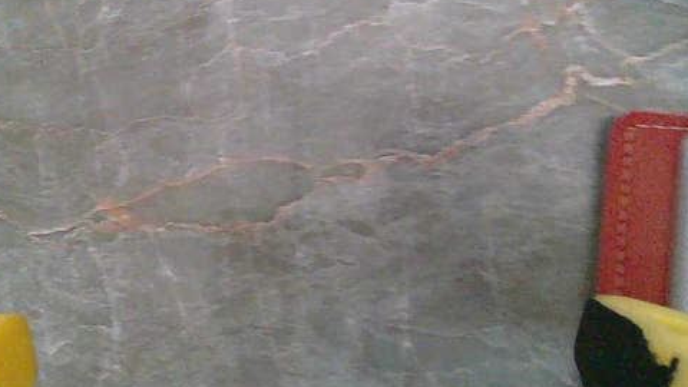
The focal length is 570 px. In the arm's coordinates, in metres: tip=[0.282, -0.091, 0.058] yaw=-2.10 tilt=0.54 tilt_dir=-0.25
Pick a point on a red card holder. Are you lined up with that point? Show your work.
Red card holder: pixel (644, 139)
Going straight down, the gripper lands at: (337, 269)
Error right in the image ≈ 0.071 m
Error up in the image ≈ 0.032 m
Image right, in the arm's axes = (cos(yaw), sin(yaw)) = (cos(-2.10), sin(-2.10)) = (-0.505, -0.863)
Image up, in the arm's axes = (-sin(yaw), cos(yaw)) = (0.863, -0.505)
Move = error right × image right + error up × image up = 0.071 × (-0.505, -0.863) + 0.032 × (0.863, -0.505) = (-0.008, -0.077) m
Target = tip + move = (0.282, -0.091) + (-0.008, -0.077) = (0.274, -0.168) m
Length of the move = √((-0.008)² + (-0.077)²) = 0.077 m
Lined up (within 0.02 m)? 0.077 ≥ 0.02, so no
